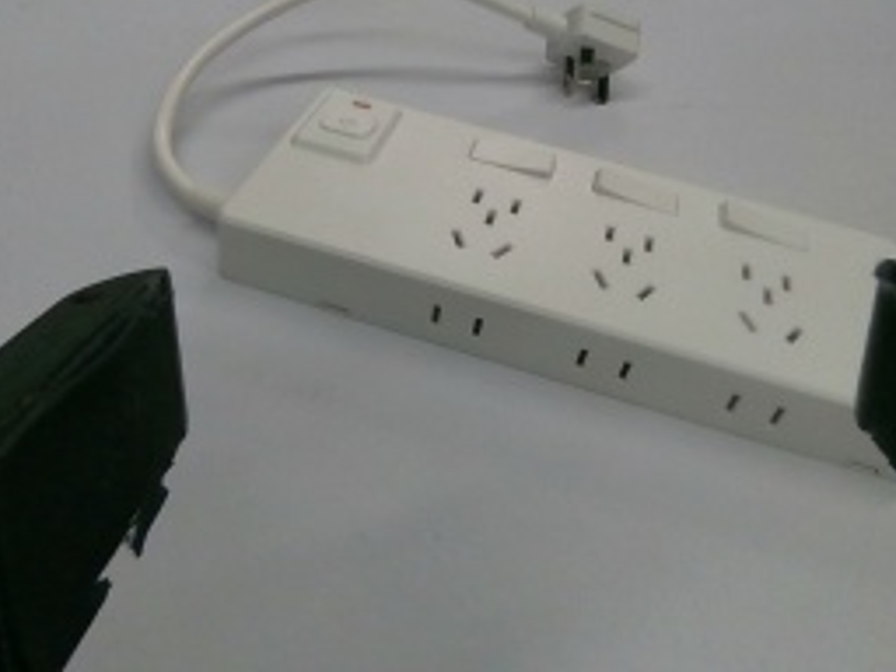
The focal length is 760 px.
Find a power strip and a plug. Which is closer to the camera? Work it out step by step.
Power strip: pixel (649, 288), depth ≈ 22.7 cm
Plug: pixel (593, 47), depth ≈ 34.6 cm
Depths: 22.7 < 34.6
Answer: power strip
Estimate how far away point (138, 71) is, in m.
0.324
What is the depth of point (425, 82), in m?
0.349
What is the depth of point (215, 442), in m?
0.196
